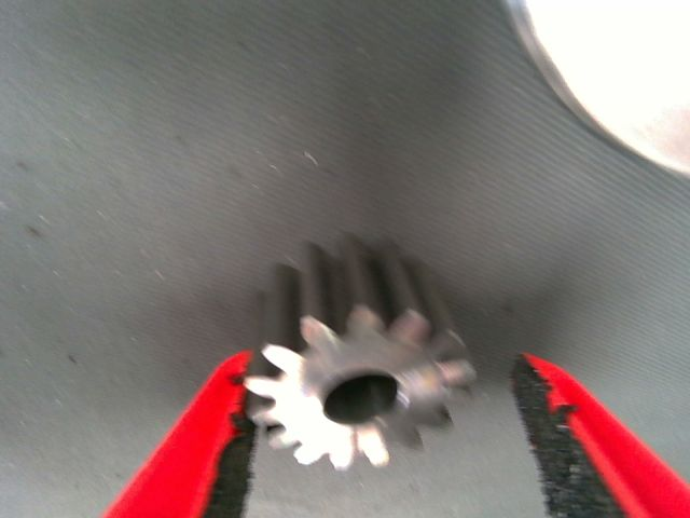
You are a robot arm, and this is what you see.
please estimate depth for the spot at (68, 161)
7.2 cm
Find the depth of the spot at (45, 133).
6.9 cm
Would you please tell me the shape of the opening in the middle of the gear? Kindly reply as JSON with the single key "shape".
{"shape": "round"}
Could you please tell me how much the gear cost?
I'm sorry, but I can't tell the gear's price from a photo.
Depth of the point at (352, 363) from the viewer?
7.3 cm
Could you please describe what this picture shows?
A small grey toothed gear with a hole through its centre sits on a dark grey surface between two red and black gripper fingers, with part of a bright, round-edged object in the upper right corner.
